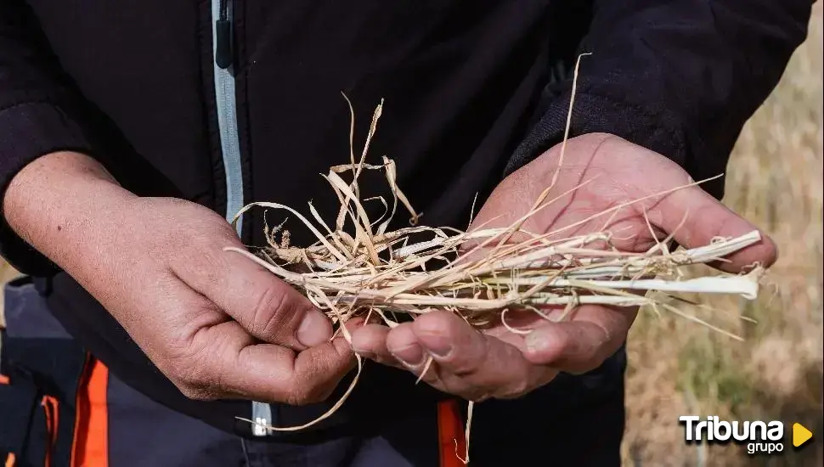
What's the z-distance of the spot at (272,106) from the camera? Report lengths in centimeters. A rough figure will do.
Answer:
53
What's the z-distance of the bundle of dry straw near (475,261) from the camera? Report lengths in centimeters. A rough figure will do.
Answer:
52
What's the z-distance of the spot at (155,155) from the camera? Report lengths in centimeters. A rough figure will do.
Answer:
55
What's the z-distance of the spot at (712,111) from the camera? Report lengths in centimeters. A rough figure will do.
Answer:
55
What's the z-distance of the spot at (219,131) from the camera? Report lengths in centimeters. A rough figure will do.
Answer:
54
